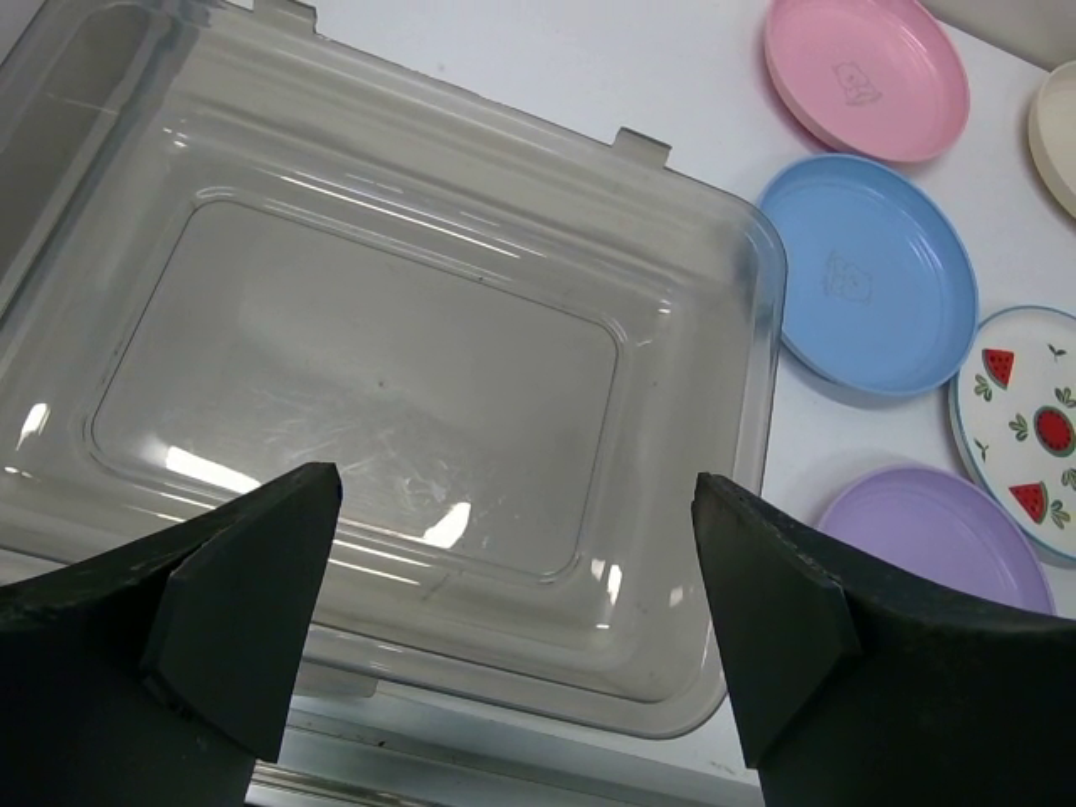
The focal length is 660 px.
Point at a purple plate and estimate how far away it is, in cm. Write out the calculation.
Position in the image: (917, 516)
Opposite edges: (848, 489), (1039, 568)
Apparent span = √((1039 - 848)² + (568 - 489)²) = 207 px
Physical span ≈ 15.3 cm
Distance = focal length × physical span / apparent span = 660 × 15.3 / 207 = 48.8 cm
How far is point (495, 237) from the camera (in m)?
0.451
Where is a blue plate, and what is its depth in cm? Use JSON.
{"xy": [883, 293], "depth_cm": 51.4}
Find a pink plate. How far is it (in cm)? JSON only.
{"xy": [868, 71], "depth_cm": 58.6}
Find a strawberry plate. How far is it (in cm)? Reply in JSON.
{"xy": [1014, 387], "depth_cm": 52.6}
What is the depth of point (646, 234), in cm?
47.3
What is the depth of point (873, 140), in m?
0.564
